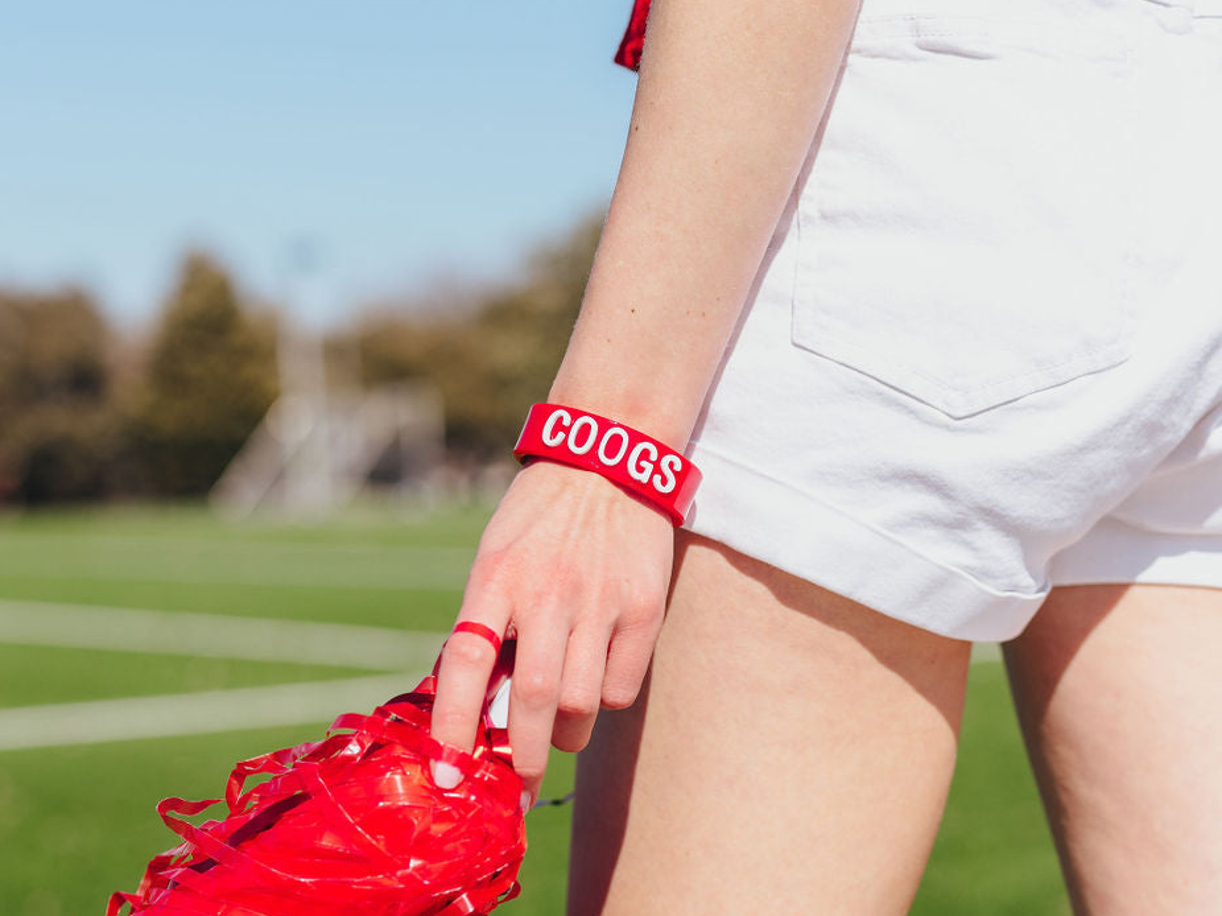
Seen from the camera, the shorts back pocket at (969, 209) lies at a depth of 102.5 centimeters.
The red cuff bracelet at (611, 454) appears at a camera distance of 104.1 centimeters.
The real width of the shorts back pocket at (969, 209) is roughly 13.7 centimeters.
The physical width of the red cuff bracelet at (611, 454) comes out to 1.8 centimeters.
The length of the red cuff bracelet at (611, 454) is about 6.5 centimeters.
